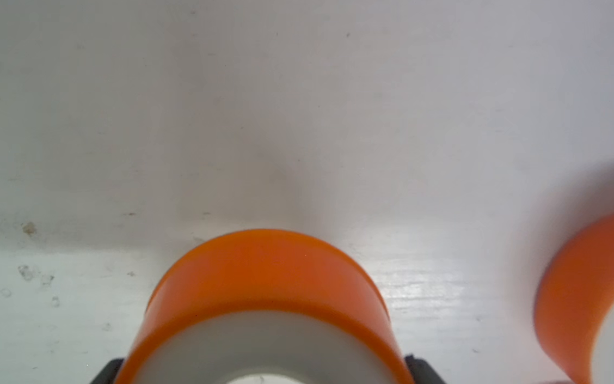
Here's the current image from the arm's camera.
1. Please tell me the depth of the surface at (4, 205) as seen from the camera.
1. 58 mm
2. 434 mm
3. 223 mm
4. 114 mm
4
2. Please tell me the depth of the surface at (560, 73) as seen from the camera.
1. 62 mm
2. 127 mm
2
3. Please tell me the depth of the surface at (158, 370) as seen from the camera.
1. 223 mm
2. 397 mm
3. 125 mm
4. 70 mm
4
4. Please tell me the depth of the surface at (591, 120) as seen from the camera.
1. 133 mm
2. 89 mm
1
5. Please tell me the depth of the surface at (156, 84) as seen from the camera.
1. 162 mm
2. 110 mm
2
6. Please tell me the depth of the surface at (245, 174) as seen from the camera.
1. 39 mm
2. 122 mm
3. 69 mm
2
